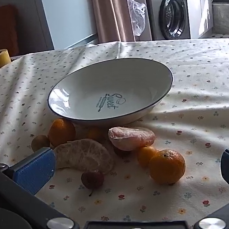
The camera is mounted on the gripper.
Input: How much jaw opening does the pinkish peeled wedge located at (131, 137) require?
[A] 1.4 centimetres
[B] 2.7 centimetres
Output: B
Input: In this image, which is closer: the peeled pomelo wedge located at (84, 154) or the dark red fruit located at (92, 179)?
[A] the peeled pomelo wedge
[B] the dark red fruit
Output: B
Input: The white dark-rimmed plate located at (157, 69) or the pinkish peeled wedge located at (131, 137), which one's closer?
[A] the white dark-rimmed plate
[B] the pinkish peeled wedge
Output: B
